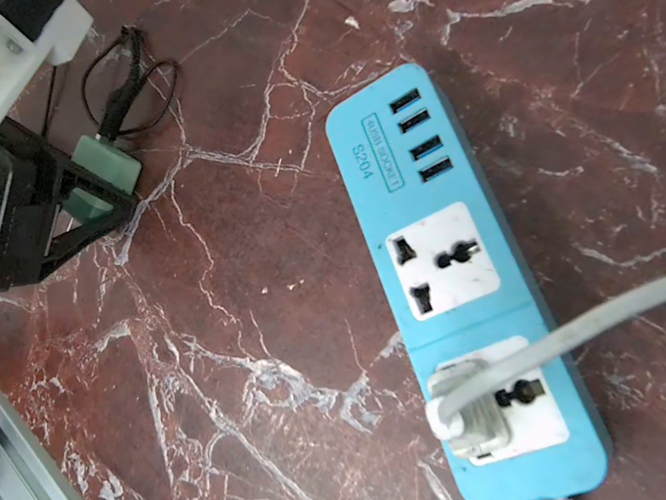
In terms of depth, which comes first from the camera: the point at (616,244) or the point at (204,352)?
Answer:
point at (616,244)
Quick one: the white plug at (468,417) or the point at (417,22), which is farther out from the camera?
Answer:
point at (417,22)
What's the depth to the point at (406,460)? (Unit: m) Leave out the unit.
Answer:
0.259
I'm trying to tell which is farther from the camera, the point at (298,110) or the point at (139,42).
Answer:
point at (139,42)
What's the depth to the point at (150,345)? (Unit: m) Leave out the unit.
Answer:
0.325
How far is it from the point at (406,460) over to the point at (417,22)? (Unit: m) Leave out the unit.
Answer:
0.187
